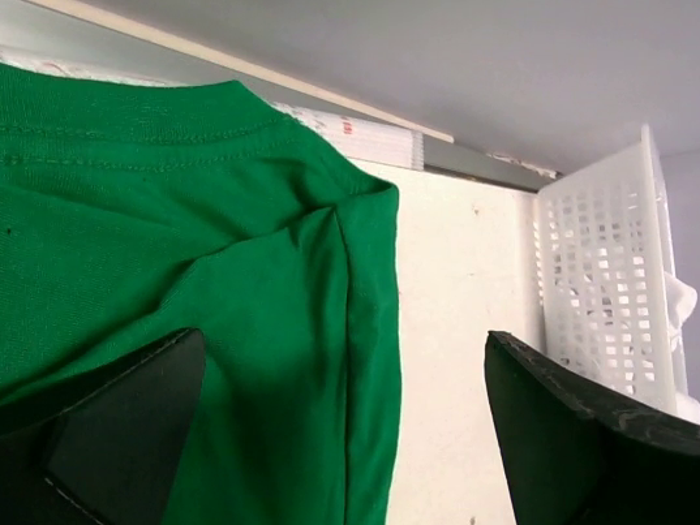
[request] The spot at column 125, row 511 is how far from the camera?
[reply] about 4.1 inches
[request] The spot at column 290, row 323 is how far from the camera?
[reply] about 7.4 inches
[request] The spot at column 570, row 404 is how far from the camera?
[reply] about 3.5 inches
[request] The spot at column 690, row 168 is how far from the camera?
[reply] about 23.3 inches
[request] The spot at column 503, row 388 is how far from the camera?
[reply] about 4.9 inches
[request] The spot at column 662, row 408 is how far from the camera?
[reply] about 15.4 inches
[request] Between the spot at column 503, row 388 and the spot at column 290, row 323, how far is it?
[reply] about 3.4 inches
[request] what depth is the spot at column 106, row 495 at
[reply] about 3.8 inches
